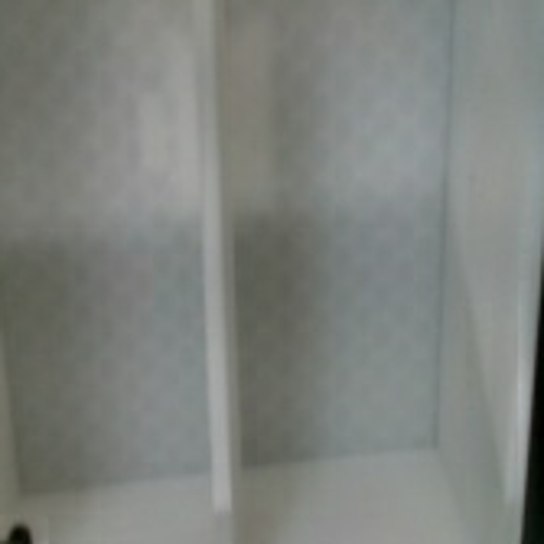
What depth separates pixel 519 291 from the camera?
0.361 ft

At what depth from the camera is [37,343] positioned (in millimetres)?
145

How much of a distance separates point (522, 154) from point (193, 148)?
7.9 centimetres

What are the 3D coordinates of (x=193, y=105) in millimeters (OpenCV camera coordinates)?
(-21, -25, 136)

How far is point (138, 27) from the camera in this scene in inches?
5.23

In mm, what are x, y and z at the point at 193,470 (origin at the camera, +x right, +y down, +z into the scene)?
(-24, 34, 153)

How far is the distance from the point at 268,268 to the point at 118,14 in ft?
0.178

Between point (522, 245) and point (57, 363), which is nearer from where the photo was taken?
point (522, 245)

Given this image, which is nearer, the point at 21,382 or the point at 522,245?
the point at 522,245

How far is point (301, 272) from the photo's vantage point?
0.475ft

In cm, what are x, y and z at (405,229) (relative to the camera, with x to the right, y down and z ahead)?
(3.7, -0.7, 14.4)

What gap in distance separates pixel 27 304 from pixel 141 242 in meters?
0.034

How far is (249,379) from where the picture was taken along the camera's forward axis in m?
0.149

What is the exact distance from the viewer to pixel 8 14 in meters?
0.131

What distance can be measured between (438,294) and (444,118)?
2.8 cm

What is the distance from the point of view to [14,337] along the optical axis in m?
0.144

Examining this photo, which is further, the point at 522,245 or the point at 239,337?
the point at 239,337

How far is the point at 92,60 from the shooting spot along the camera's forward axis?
0.438 ft

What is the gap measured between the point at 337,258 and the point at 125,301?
0.197ft

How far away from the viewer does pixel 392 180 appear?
14.2cm

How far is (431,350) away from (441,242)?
0.72 inches
